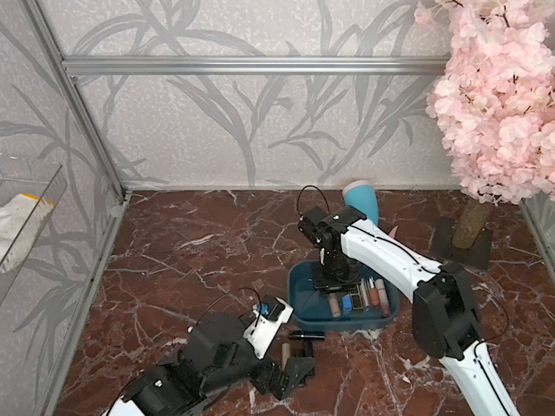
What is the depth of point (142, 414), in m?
0.52
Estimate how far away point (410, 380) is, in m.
0.88
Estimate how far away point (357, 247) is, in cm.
72.5
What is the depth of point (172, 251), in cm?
109.6
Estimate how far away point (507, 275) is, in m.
1.05
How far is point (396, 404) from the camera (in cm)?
85.2
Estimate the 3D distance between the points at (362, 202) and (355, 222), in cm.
39.1
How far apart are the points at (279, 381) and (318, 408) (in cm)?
23.3
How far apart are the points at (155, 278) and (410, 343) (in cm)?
62.2
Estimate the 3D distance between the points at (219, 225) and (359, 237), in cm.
53.5
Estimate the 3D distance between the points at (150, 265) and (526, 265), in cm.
94.6
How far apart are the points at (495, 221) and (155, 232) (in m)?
0.92
